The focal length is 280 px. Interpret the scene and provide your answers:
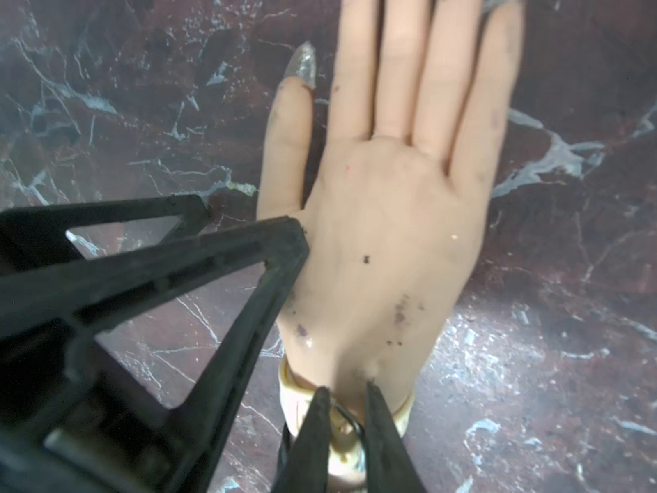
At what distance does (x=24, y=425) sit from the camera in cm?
4.6

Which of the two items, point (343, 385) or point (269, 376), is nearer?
point (343, 385)

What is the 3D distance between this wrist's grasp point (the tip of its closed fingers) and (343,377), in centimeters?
1.0

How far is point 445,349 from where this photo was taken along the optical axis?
0.431 feet

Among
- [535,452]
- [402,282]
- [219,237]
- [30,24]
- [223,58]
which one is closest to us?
[219,237]

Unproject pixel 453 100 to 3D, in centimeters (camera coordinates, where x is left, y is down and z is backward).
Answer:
(-4.5, -4.9, -9.6)

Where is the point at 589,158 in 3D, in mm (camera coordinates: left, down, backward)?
(-96, -30, -95)

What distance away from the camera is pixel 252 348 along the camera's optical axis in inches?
3.48

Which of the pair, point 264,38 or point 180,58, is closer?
point 264,38

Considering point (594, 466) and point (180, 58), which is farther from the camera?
point (180, 58)

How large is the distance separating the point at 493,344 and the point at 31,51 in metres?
0.352

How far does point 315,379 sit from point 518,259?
9.5cm

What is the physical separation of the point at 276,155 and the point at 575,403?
0.164m

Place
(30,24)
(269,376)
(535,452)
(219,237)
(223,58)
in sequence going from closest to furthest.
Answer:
(219,237), (535,452), (223,58), (269,376), (30,24)

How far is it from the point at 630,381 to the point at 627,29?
0.121 m

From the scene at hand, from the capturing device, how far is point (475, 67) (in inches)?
3.85

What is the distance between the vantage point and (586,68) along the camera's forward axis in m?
0.091

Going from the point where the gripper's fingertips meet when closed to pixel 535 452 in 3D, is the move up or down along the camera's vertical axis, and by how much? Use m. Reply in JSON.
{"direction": "down", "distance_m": 0.040}

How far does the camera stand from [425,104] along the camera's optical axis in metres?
0.099

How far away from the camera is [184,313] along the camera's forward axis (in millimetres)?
203

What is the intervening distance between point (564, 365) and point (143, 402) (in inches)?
5.92

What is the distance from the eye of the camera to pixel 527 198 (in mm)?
106

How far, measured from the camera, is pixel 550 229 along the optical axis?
0.342 ft

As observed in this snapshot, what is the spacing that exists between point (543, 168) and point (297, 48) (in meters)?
0.118

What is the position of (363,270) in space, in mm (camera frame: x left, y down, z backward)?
(-13, 8, -103)

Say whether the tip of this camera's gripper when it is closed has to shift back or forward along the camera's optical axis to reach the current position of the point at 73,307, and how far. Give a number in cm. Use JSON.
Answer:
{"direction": "back", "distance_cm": 4.4}

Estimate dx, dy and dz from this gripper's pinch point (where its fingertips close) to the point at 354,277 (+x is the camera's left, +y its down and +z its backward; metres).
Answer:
(-0.003, -0.038, -0.008)
